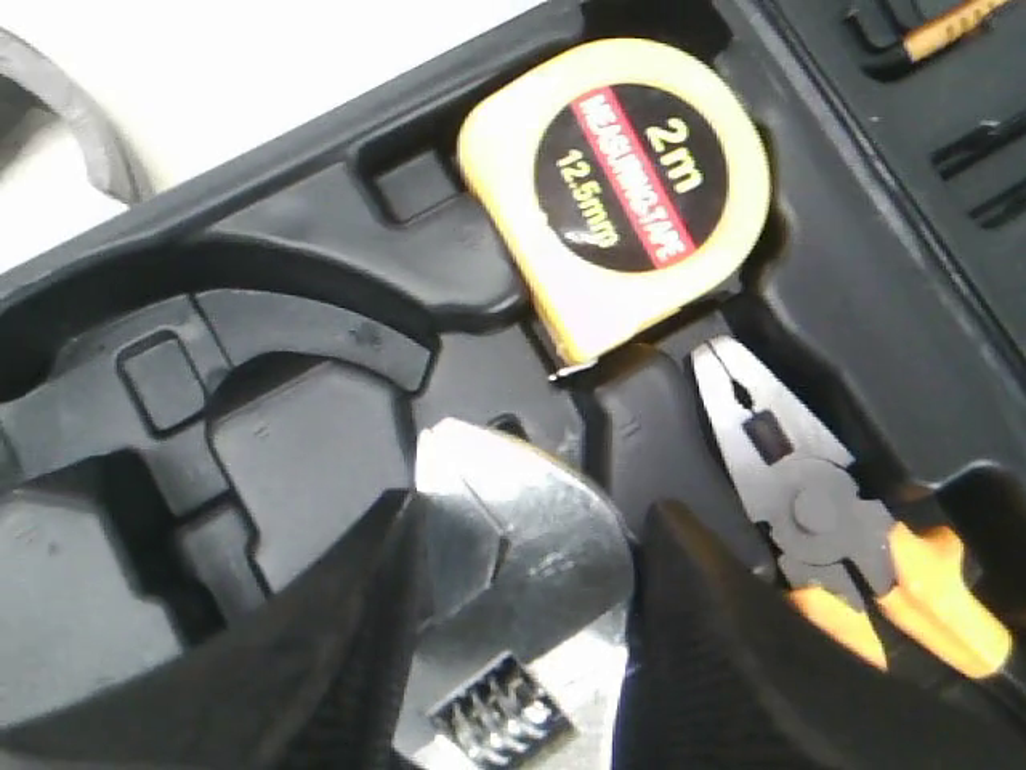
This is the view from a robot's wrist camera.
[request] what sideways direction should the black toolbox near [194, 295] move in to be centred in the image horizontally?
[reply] right
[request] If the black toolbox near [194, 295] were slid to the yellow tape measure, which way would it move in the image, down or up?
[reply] up
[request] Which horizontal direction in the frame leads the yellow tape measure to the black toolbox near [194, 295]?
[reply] left
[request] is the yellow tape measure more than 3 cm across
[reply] yes
